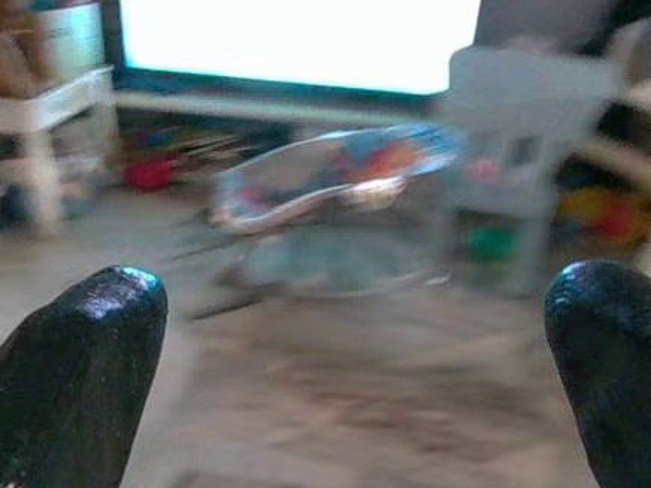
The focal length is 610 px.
Depth-wise, of the surface at (x=279, y=451) and the surface at (x=642, y=438), the nearer is the surface at (x=642, y=438).
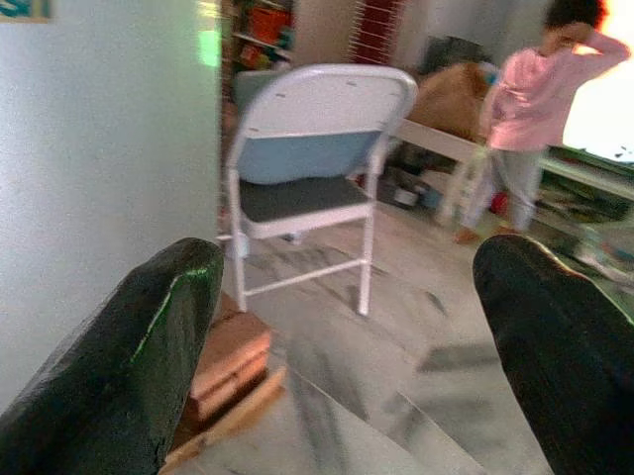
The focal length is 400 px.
Depth-wise, of the surface at (x=423, y=374) and the surface at (x=64, y=196), the nearer is the surface at (x=64, y=196).
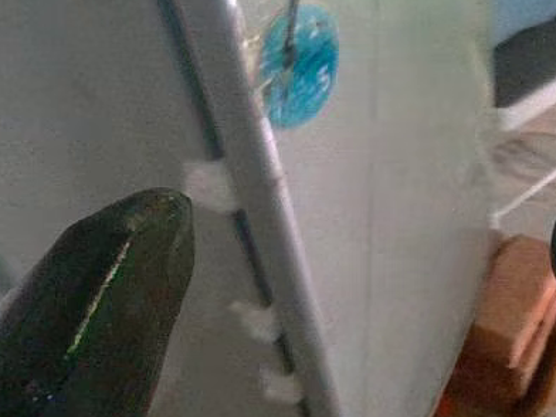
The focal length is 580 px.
Depth-wise, of the surface at (x=423, y=397) and the surface at (x=551, y=94), the nearer is the surface at (x=423, y=397).
